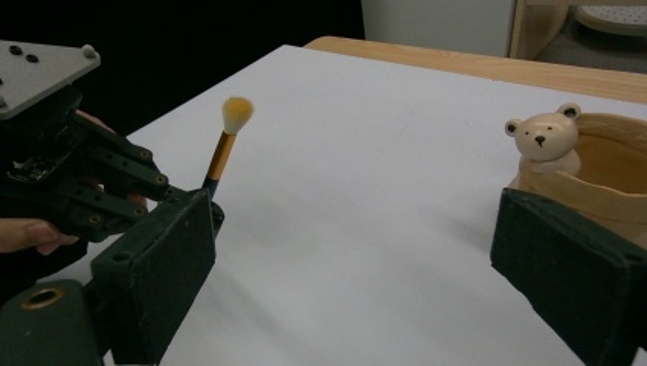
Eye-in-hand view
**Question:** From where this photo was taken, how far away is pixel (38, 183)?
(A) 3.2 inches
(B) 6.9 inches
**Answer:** B

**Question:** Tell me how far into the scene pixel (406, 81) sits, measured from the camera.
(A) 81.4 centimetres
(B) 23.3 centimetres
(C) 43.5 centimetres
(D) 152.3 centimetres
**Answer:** C

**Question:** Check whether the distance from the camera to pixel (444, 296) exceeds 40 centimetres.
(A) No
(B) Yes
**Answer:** A

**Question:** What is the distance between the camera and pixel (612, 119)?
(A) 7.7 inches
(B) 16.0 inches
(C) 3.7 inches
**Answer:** A

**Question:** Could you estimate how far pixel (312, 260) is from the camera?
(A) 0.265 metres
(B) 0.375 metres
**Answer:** A

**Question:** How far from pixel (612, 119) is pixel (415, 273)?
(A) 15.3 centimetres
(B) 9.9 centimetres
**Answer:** A

